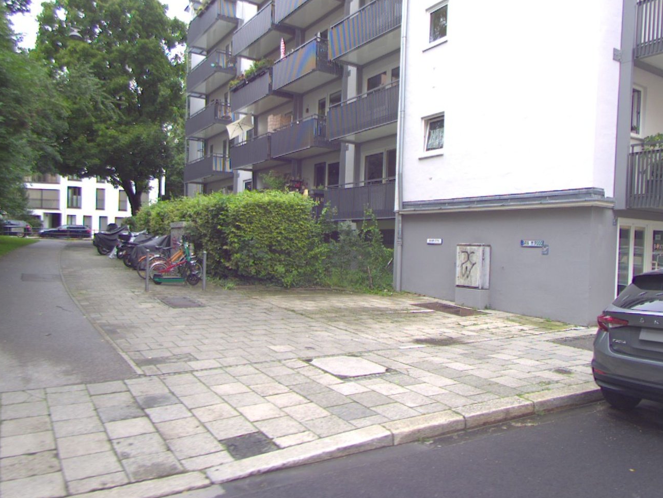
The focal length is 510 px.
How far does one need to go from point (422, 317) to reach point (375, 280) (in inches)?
184

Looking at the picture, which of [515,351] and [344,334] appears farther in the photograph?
[344,334]

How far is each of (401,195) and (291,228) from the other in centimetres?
328

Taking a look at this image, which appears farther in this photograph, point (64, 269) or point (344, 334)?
point (64, 269)

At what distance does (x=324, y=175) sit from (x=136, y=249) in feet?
27.0

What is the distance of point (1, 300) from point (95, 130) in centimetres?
2720

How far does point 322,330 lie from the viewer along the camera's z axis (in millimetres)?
8007

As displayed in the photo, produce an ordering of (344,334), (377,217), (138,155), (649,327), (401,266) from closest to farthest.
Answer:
(649,327), (344,334), (401,266), (377,217), (138,155)

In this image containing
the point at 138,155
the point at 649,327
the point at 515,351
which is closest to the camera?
the point at 649,327

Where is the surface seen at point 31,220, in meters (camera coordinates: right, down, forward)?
(-33.30, -3.06, 54.94)

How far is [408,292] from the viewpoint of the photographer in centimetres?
1331

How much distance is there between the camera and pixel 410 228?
13923 millimetres

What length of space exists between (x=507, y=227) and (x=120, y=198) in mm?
53575

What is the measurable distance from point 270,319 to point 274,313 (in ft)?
1.98

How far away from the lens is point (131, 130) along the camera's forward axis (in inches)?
1273

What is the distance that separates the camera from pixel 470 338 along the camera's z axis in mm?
8066

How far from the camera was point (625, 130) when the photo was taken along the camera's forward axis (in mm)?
10562

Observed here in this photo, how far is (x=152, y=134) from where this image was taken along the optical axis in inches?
1302

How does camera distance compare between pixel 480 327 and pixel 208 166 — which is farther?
pixel 208 166

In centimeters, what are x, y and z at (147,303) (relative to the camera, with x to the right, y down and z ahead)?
(-353, 101, 960)

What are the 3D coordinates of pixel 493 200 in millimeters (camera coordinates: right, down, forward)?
(3566, -1015, 11386)

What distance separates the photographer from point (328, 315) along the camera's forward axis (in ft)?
31.0

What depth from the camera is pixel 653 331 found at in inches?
184
